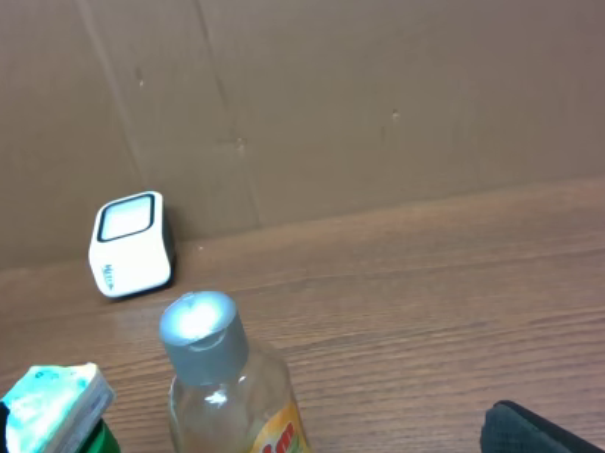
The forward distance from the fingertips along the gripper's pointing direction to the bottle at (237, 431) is 6.7 cm.
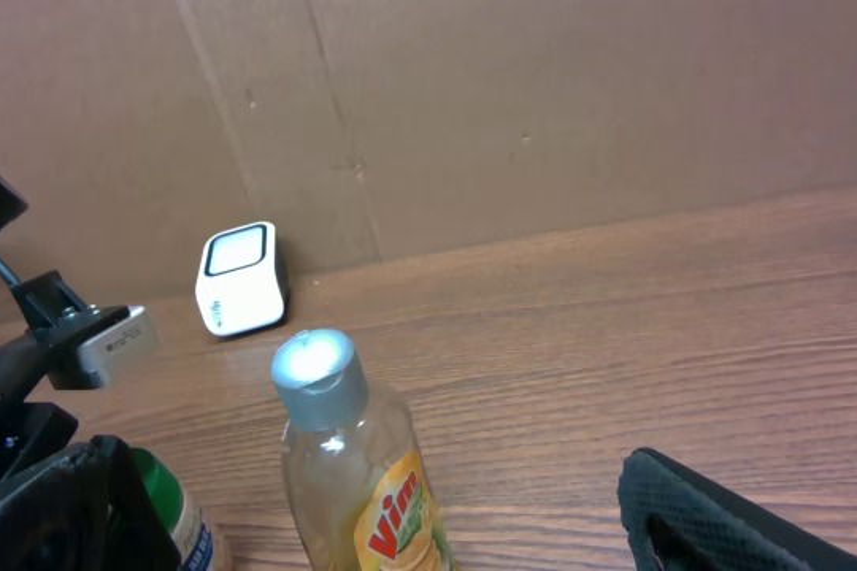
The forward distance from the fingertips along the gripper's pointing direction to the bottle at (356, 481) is 6.7 cm.
